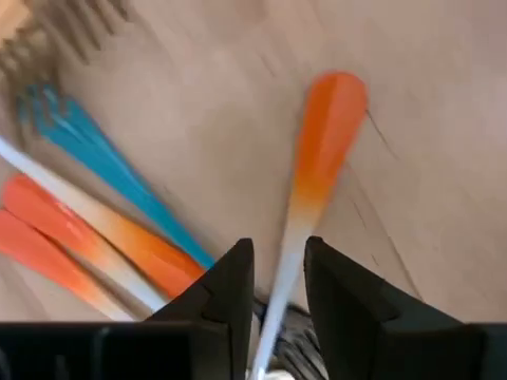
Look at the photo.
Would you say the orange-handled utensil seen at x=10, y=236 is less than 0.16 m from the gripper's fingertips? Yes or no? yes
